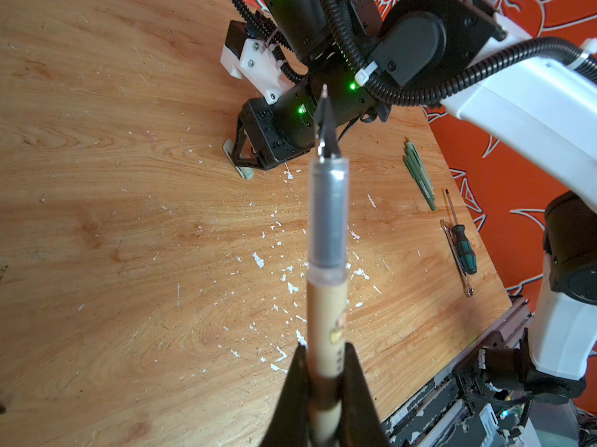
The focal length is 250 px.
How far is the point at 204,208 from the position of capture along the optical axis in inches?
12.61

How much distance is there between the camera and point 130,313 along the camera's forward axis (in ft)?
0.832

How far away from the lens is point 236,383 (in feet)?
0.895

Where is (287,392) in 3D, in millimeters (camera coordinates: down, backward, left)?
(45, -74, 3)

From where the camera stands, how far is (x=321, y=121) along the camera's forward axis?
0.061 metres

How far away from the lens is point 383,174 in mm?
525

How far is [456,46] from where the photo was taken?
0.523 feet

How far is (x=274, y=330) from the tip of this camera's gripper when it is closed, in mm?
228

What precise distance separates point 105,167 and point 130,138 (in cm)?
4.4

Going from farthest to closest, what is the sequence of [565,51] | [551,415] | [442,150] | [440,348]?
1. [442,150]
2. [551,415]
3. [440,348]
4. [565,51]

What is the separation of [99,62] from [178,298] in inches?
11.23

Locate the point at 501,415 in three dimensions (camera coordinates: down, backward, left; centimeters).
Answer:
(33.3, -44.6, -37.7)

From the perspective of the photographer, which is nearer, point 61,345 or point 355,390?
point 355,390

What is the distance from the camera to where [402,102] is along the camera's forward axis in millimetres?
181

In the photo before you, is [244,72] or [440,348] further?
[440,348]

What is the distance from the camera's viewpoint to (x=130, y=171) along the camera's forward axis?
0.296m

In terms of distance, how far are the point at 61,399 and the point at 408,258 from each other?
0.476 metres

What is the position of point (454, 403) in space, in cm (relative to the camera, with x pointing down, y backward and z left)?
(28.0, -40.5, -26.0)

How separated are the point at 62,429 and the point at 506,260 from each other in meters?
0.895

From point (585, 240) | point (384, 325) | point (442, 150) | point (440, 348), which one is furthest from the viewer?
point (442, 150)

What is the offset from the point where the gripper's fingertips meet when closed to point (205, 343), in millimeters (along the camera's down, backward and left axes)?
(68, -177, 102)

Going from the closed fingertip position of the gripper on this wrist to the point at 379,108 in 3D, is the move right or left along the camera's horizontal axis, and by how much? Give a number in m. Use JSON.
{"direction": "right", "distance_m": 0.063}

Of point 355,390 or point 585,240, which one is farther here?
point 585,240

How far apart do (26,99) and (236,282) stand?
0.272 m

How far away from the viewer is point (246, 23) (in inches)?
10.97

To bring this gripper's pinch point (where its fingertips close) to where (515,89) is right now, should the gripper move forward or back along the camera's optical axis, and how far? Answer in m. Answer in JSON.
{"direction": "forward", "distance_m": 0.067}

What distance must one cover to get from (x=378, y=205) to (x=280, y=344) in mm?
300
